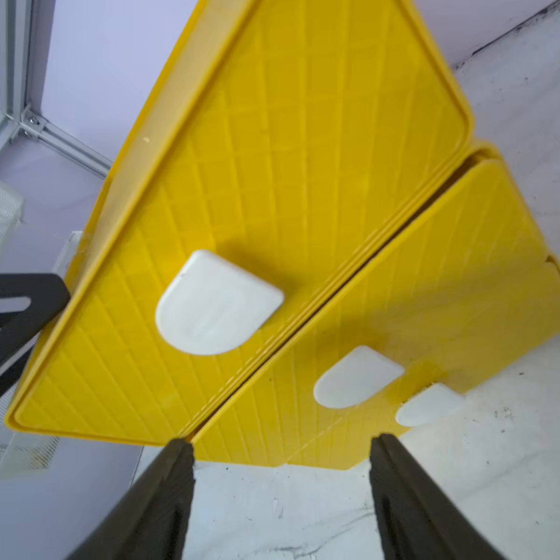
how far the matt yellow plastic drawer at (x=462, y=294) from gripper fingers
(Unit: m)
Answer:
0.096
